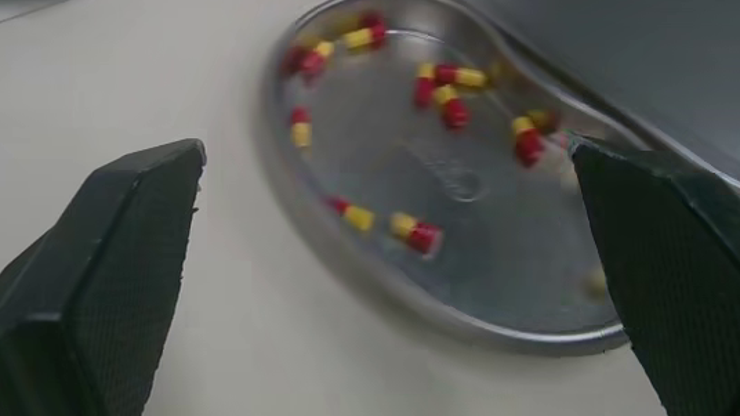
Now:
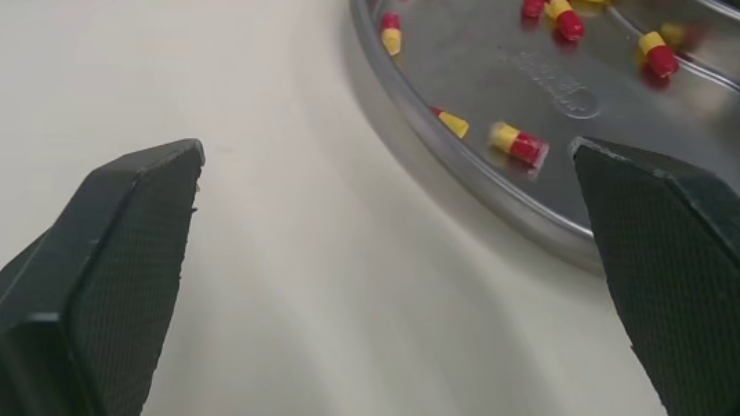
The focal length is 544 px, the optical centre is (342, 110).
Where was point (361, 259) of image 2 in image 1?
[284, 355]
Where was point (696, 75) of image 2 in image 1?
[558, 155]
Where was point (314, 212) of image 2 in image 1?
[239, 313]
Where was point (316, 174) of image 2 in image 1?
[240, 275]
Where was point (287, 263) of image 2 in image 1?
[219, 367]
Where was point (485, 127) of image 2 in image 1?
[387, 217]
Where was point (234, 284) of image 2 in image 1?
[170, 393]
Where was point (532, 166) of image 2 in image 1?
[428, 253]
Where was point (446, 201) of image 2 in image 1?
[356, 291]
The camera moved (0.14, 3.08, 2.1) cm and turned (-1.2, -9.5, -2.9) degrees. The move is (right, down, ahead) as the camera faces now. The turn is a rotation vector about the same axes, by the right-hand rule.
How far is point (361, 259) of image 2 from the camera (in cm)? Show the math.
In image 1: (284, 355)
Lens distortion: small
Corrected for the turn = (284, 355) rotated by (1.2, 9.5, 2.9) degrees = (363, 339)
Parallax in y = 339 − 259 = 80 px
Pixels from centre = 339 − 110 = 229 px
Depth = (focal length × move down − pixels from centre × move ahead) ÷ parallax = (544 × 3.08 − 229 × 2.1) ÷ 80 = (1675.52 − 480.9) ÷ 80 = 1194.62 ÷ 80 = 14.9 cm
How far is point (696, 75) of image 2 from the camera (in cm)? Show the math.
In image 1: (558, 155)
Lens distortion: small
Corrected for the turn = (558, 155) rotated by (1.2, 9.5, 2.9) degrees = (668, 161)
Parallax in y = 161 − 75 = 86 px
Pixels from centre = 161 − 110 = 51 px
Depth = (focal length × move down − pixels from centre × move ahead) ÷ parallax = (544 × 3.08 − 51 × 2.1) ÷ 86 = (1675.52 − 107.1) ÷ 86 = 1568.42 ÷ 86 = 18.2 cm
